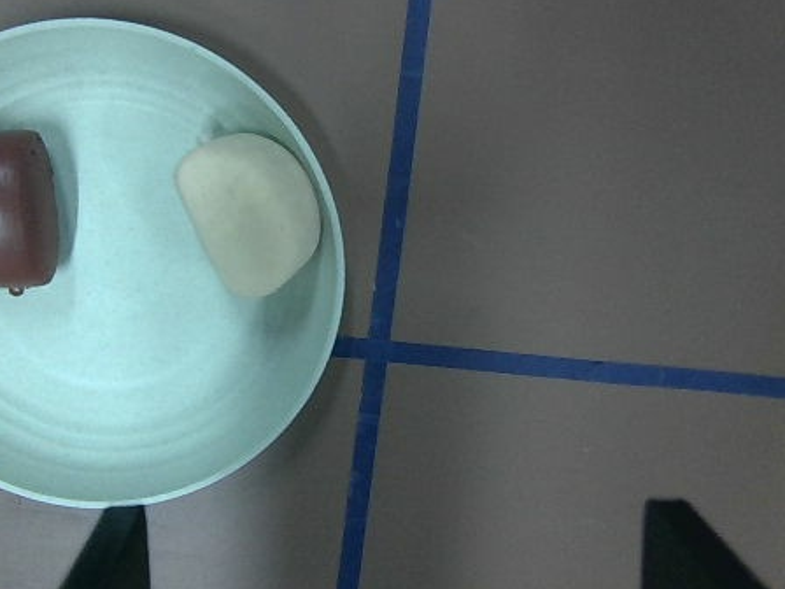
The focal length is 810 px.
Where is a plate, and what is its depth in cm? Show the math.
Pixel: (125, 384)
Edges: (92, 20), (92, 505)
Size in the image = 505 - 20 = 485 px
True size ~ 20.0 cm
Distance = focal length * true size / size in the image = 810 * 20.0 / 485 = 33.4 cm
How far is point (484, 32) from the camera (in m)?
0.345
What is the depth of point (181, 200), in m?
0.346
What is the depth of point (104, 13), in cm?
33.7
